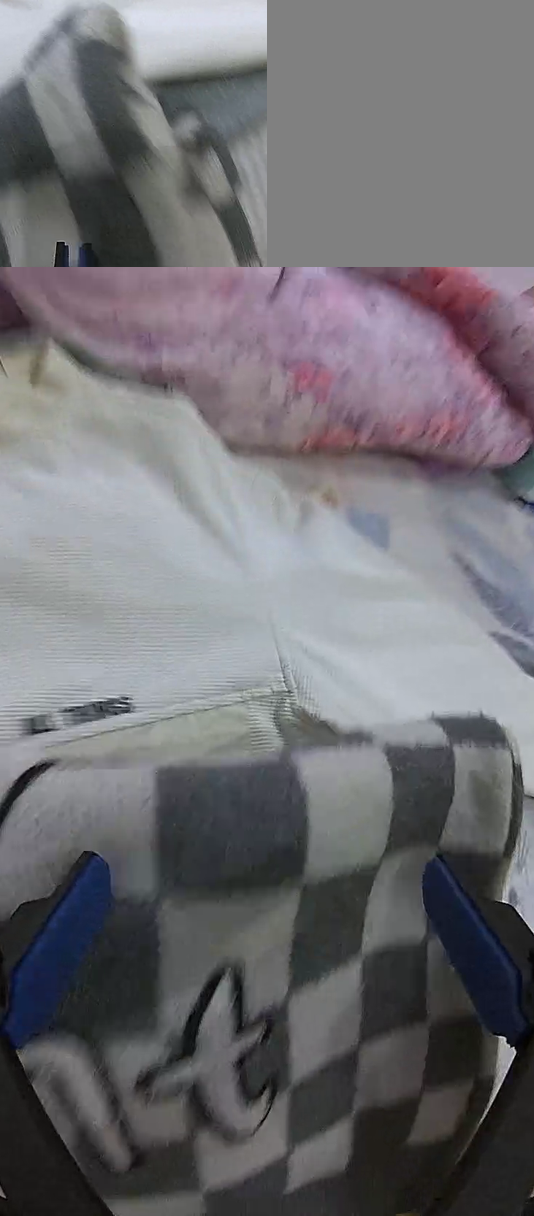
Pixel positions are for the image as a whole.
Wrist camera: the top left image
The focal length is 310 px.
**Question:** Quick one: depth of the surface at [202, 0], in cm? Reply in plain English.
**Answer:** The z-distance from the camera to the surface at [202, 0] is 22.7 cm.

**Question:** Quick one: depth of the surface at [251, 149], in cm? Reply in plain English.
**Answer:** The z-distance from the camera to the surface at [251, 149] is 20.4 cm.

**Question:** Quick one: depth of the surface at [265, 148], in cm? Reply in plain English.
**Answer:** The z-distance from the camera to the surface at [265, 148] is 20.2 cm.

